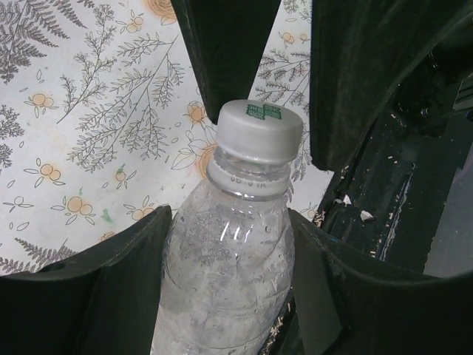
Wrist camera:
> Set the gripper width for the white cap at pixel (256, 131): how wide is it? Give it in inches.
1.1 in.
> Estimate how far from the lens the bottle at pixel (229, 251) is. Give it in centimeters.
10.7 cm.
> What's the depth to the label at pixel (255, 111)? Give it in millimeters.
99 mm.
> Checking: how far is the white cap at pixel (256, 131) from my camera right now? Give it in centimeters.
9.1 cm.
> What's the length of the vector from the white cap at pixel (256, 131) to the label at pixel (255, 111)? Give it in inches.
0.4 in.
